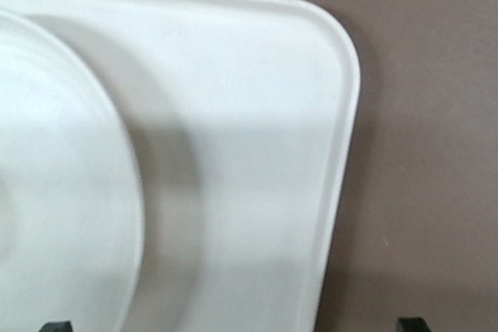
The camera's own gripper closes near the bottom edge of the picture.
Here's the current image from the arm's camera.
If you want to line up with the plate at (3, 114), is it a left or a right move?
Answer:
left
What forward distance along the gripper's axis separates the fingertips from the tray at (239, 158)?
Answer:
3.2 inches
Does the robot need to move its hand up or down, as its camera sees things, to point at the plate at (3, 114)?
Answer:
up
How far should I advance the hand so its fingertips are level with the plate at (3, 114)?
Answer:
4.6 inches
In the gripper's frame, where vertically is the tray at (239, 158) compared with the gripper's line of pointing?
Answer:
1.5 inches up
